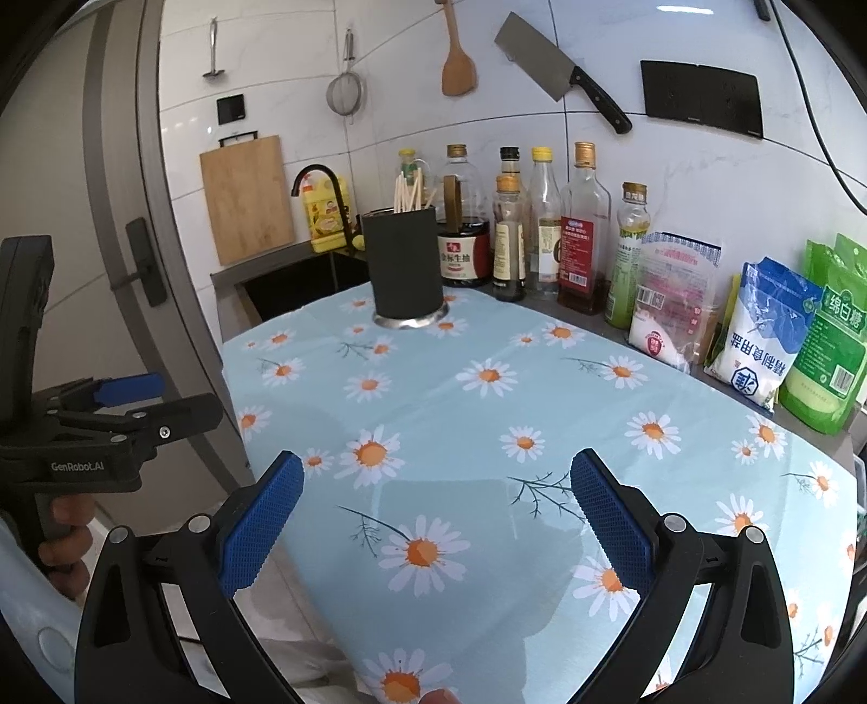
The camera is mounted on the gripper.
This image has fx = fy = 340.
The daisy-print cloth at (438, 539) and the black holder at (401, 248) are 14 in apart.
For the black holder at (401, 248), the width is 4 in.
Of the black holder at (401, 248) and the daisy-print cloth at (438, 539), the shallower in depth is the daisy-print cloth.
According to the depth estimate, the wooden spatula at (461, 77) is 19 in from the camera.
